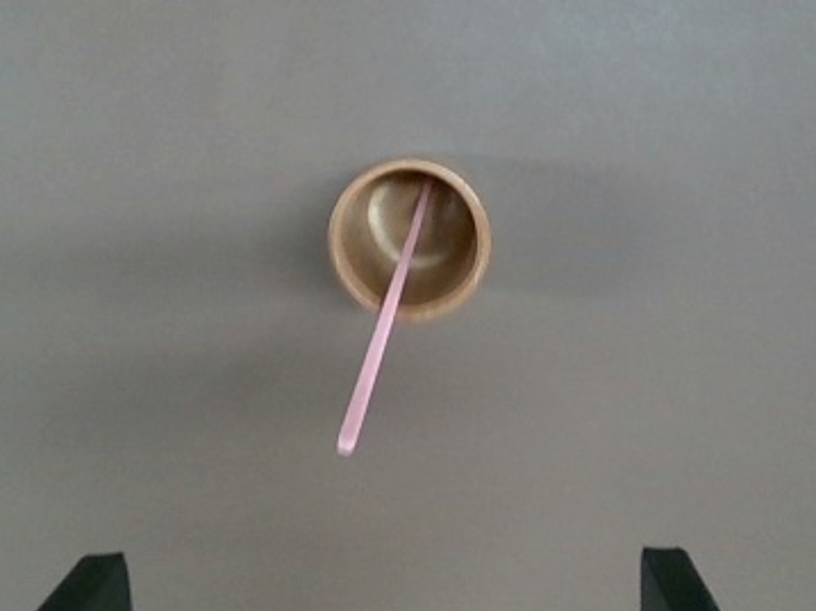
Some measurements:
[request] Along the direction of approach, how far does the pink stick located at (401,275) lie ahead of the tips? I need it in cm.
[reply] 29.6 cm
